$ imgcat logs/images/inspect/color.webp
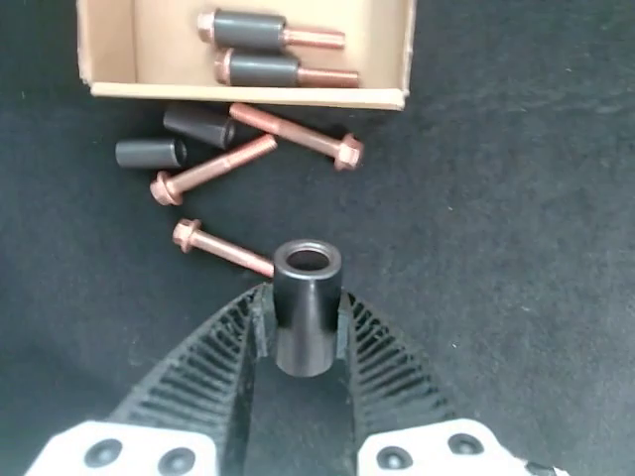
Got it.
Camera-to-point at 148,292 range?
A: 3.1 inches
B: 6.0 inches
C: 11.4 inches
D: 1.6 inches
C
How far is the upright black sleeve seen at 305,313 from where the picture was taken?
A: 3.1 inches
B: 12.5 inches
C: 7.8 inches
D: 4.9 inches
D
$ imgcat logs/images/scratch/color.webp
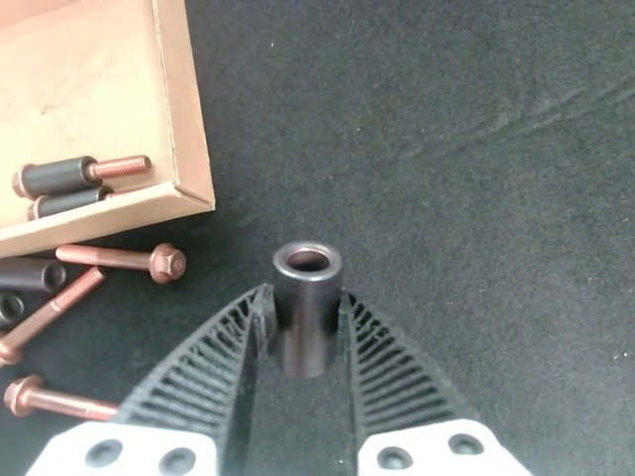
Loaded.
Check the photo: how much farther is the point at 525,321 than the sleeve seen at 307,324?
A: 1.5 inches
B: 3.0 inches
B
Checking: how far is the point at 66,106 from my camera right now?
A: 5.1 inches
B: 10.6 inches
B
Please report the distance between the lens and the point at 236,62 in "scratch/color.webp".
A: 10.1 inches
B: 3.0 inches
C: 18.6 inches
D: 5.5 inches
A
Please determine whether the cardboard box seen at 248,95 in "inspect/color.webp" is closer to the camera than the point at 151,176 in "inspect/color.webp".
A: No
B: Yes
B
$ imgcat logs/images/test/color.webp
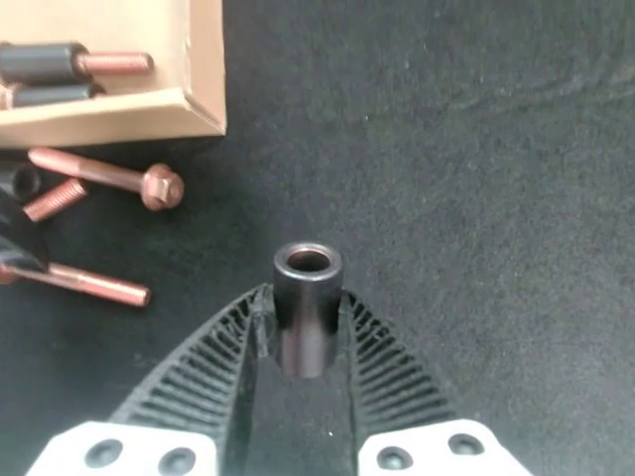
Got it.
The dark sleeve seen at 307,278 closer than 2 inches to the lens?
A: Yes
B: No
B
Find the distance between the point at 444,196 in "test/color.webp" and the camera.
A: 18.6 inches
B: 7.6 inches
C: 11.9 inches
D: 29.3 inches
B
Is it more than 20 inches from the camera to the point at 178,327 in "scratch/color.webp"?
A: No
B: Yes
A
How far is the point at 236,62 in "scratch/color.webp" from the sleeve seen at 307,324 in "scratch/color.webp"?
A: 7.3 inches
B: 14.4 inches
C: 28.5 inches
A
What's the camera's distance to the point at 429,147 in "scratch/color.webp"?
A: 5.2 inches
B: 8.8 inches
B
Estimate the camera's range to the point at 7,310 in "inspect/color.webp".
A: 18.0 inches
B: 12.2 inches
B
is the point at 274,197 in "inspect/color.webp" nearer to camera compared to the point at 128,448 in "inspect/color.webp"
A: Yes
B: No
B
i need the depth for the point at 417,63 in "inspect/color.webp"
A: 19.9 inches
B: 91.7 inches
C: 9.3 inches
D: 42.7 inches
C
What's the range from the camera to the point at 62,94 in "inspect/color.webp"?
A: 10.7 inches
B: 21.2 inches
A
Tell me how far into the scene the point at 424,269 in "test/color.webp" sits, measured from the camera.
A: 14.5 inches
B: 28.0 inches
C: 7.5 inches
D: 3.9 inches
C
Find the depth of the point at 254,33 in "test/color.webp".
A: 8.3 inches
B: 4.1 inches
A
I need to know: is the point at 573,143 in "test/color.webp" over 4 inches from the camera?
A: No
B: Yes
B
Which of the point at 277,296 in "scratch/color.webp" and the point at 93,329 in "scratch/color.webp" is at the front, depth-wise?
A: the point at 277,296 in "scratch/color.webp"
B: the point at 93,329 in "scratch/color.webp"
A
